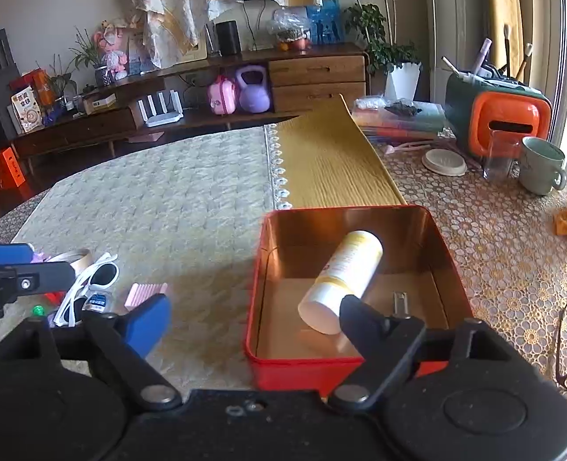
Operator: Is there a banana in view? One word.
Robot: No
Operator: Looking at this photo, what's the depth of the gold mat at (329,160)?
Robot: Its depth is about 0.57 metres.
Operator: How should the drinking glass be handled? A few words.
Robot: Grip gently and keep upright.
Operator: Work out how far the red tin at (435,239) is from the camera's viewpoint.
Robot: About 0.32 metres from the camera.
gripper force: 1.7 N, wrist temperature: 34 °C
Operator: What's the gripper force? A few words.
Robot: 1.7 N
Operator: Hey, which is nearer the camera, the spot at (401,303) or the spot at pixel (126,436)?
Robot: It looks like the spot at pixel (126,436) is nearer.
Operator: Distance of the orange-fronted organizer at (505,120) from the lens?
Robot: That's 0.45 metres.
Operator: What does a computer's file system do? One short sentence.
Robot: It organizes how files are stored and found on a drive.
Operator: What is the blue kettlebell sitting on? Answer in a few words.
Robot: It's purple, on the wooden sideboard.
